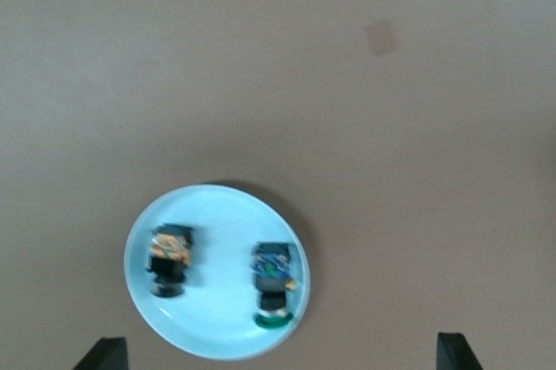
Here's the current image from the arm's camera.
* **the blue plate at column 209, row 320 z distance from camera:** 54 cm
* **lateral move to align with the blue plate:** Left 10 cm
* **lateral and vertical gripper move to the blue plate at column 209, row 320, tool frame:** Left 10 cm, then down 15 cm
